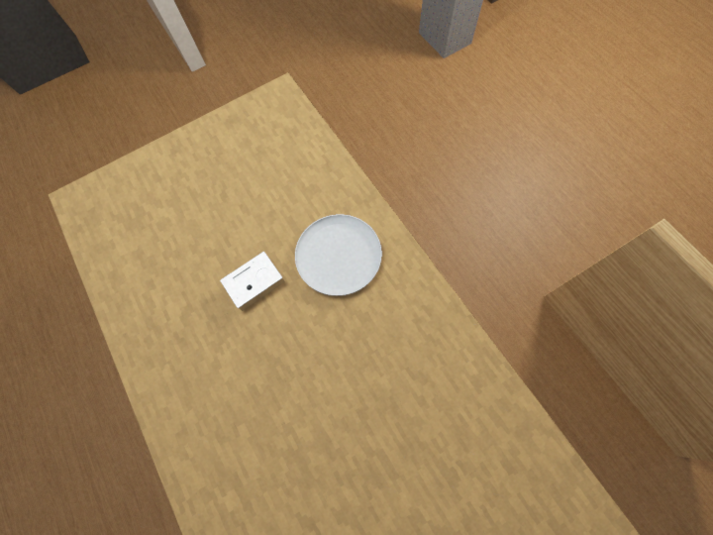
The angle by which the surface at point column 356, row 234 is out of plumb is 89 deg.
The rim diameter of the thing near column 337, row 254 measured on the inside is 24.8 cm.
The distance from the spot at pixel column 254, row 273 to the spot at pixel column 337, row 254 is 24.2 cm.
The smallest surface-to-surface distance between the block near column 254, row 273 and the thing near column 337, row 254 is 4.7 cm.
